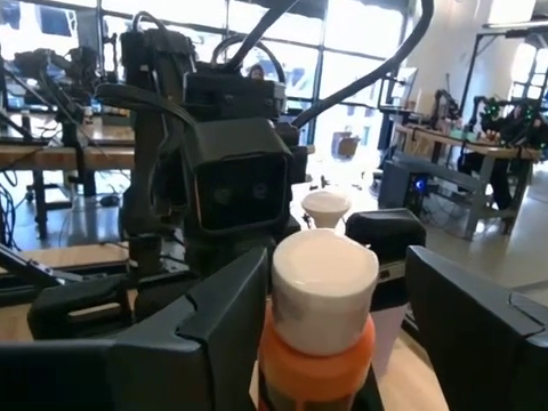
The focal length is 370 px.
Give the lateral move that would center the gripper on the white cap at (323,290).
Answer: left 0.007 meters
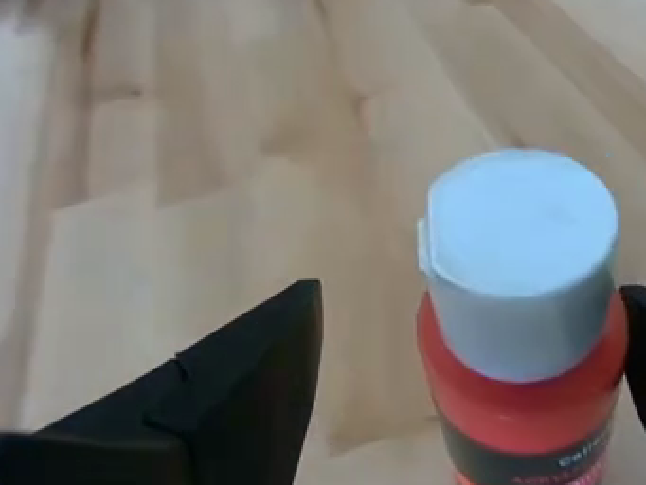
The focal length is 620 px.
Give the lateral move that would center the gripper on the red paint bottle at (523,349).
Answer: right 0.005 meters
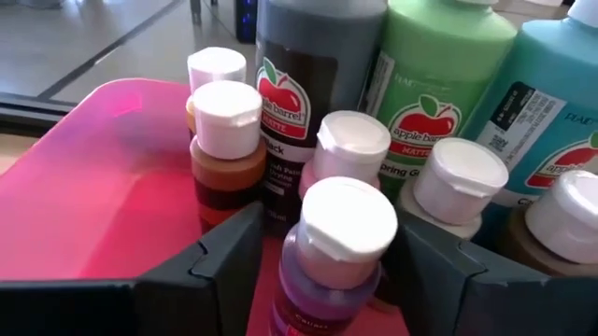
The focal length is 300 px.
Give the lateral move that would center the gripper on the brown-orange bottle at (227,148).
A. left 0.038 meters
B. right 0.038 meters
Answer: A. left 0.038 meters
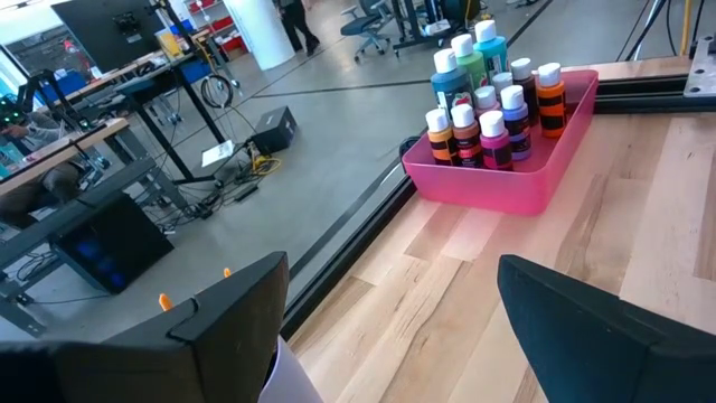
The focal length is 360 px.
Give the lateral move that would center the gripper on the paint bottles at (483,102).
A. left 0.155 meters
B. right 0.155 meters
Answer: B. right 0.155 meters
